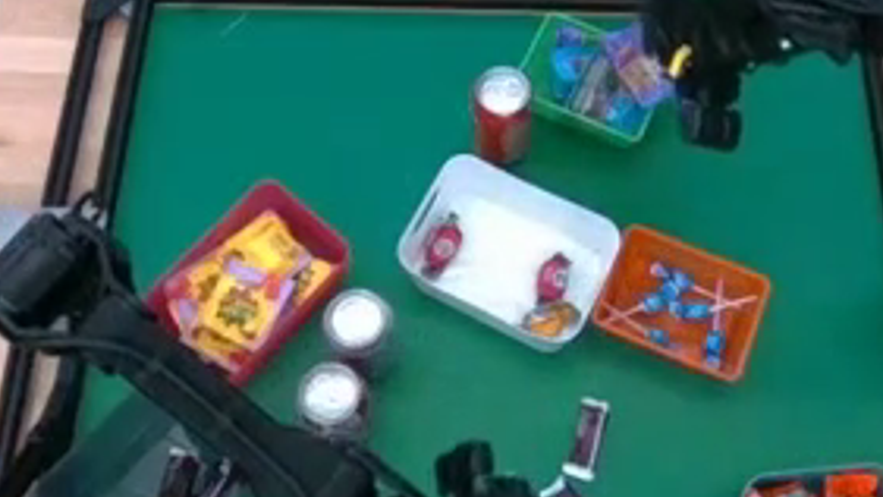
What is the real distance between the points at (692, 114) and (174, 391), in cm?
45.9
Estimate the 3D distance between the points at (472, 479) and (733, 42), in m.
0.410
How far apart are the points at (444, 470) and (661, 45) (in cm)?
39.5
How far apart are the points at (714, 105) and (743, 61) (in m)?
0.048
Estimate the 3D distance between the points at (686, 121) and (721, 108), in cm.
3.3
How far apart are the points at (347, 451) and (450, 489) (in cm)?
15.9
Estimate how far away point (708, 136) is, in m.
0.836
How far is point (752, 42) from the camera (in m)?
0.782
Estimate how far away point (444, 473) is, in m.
0.839
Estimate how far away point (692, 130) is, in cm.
83.4
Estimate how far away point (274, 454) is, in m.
0.676
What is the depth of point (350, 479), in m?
0.685
